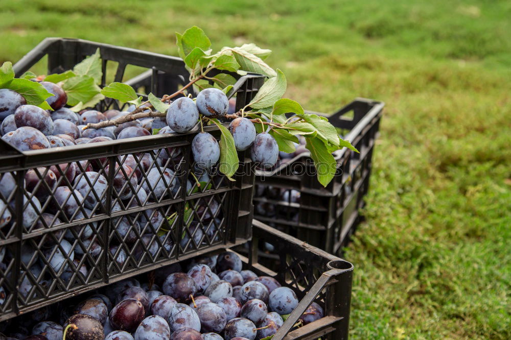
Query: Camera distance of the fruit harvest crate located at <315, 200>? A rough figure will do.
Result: ~1.37 m
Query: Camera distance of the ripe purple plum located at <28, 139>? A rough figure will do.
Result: ~0.92 m
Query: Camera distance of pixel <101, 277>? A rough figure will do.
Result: ~0.97 m
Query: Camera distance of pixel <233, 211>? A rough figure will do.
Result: ~1.10 m
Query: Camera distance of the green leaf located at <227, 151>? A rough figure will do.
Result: ~1.00 m
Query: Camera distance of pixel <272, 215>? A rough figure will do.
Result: ~1.44 m
